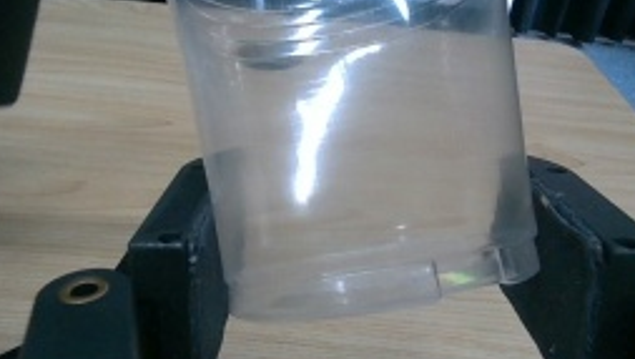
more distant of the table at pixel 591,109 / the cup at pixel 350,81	table
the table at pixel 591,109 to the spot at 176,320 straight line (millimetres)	351
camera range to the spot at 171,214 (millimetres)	78
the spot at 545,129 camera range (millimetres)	329
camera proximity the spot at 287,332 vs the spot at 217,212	spot at 217,212
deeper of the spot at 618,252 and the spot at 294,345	spot at 294,345
